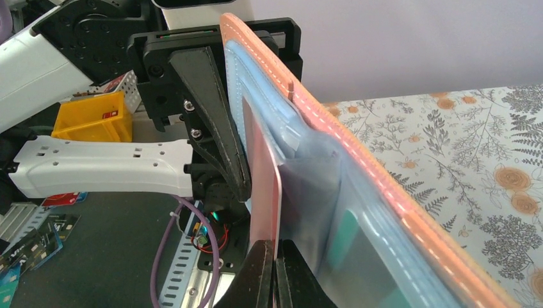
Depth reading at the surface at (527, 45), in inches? 18.5 inches
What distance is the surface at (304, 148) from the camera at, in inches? 3.4 inches
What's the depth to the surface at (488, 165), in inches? 15.9 inches
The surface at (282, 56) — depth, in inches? 7.1 inches
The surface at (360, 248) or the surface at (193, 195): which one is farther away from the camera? The surface at (193, 195)
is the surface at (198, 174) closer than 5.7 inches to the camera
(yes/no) No
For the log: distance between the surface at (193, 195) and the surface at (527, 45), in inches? 23.8 inches
